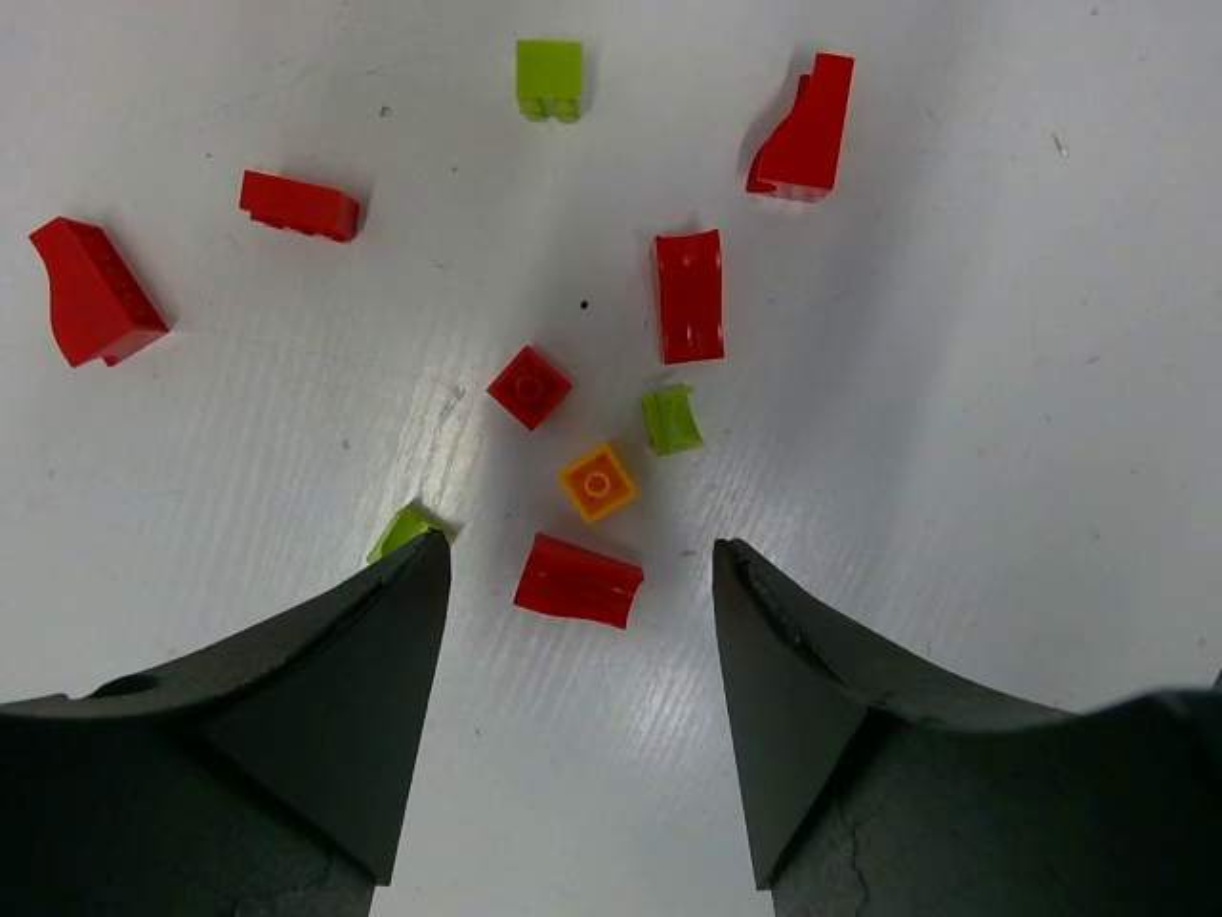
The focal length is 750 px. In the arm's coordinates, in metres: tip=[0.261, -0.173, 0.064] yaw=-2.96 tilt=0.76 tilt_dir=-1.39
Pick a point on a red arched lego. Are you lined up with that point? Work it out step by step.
Red arched lego: pixel (104, 316)
Where the gripper would land if lowered straight down: (586, 507)
Offset right in the image ≈ -0.120 m
Offset up in the image ≈ 0.049 m
Image right, in the arm's axes = (cos(yaw), sin(yaw)) = (cos(-2.96), sin(-2.96)) = (-0.984, -0.181)
Image up, in the arm's axes = (-sin(yaw), cos(yaw)) = (0.181, -0.984)
Move = offset right × image right + offset up × image up = -0.120 × (-0.984, -0.181) + 0.049 × (0.181, -0.984) = (0.127, -0.026) m
New position = tip + move = (0.261, -0.173) + (0.127, -0.026) = (0.388, -0.199) m
Distance to move = √(0.127² + (-0.026)²) = 0.130 m
Lined up (within 0.02 m)? 0.130 ≥ 0.02, so no
